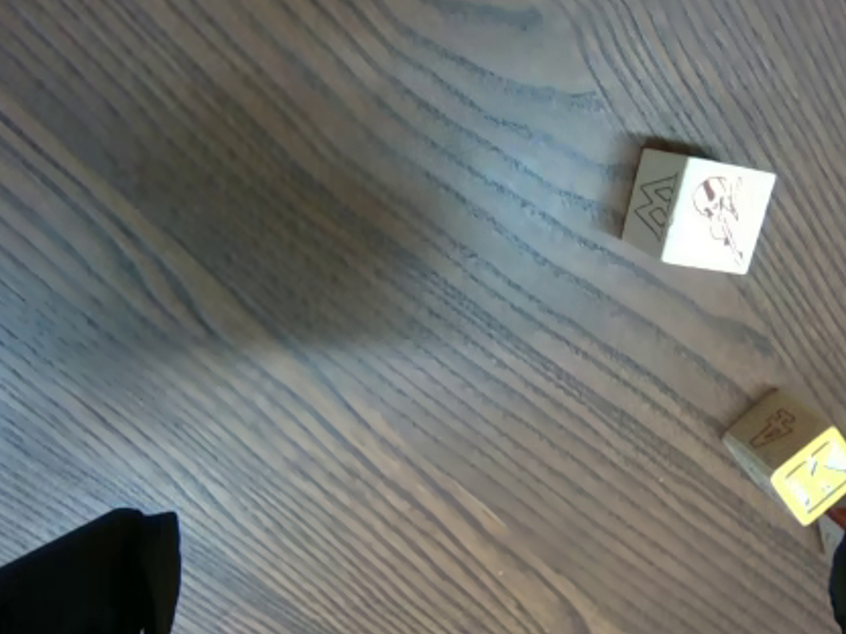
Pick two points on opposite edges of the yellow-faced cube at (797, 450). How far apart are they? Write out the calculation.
Actual size ~ 3.1 cm
Opposite edges: (762, 486), (827, 422)
Apparent size = sqrt((827 - 762)**2 + (486 - 422)**2) = 91 px
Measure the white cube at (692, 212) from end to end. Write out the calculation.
Actual size ~ 3.8 cm
Opposite edges: (631, 199), (761, 227)
Apparent size = sqrt((761 - 631)**2 + (227 - 199)**2) = 133 px
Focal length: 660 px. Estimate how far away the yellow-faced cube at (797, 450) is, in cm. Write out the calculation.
Depth = focal length * actual size / apparent size = 660 * 3.1 / 91 = 22.5 cm
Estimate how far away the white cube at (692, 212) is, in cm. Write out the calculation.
Depth = focal length * actual size / apparent size = 660 * 3.8 / 133 = 18.9 cm
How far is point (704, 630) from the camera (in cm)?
28.7
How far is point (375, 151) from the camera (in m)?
0.19
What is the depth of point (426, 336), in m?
0.21
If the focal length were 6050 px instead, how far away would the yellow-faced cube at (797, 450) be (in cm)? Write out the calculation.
Depth = focal length * actual size / apparent size = 6050 * 3.1 / 91 = 206.1 cm
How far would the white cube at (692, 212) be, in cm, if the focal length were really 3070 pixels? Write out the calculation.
Depth = focal length * actual size / apparent size = 3070 * 3.8 / 133 = 87.7 cm
